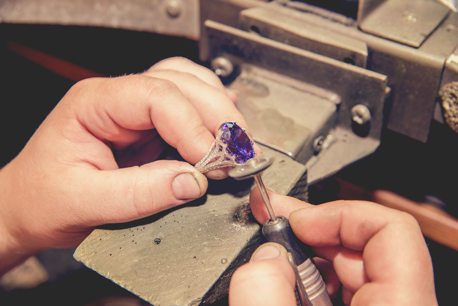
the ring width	1.8 cm
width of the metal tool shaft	0.3 cm
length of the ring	2.7 cm
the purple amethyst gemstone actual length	1.9 cm
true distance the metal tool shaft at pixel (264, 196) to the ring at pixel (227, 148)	2.8 cm
